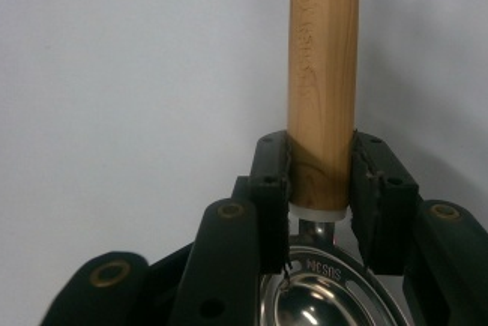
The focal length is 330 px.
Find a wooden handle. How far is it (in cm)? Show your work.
Position in the image: (323, 23)
Opposite edges: (289, 86), (353, 88)
Size in the image = √((353 − 289)² + (88 − 86)²) = 64 px
Physical size ≈ 1.8 cm
Distance = focal length × physical size / size in the image = 330 × 1.8 / 64 = 9.3 cm
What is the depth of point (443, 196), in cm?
13.3
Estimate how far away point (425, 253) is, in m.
0.066
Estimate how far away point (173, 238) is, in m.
0.151
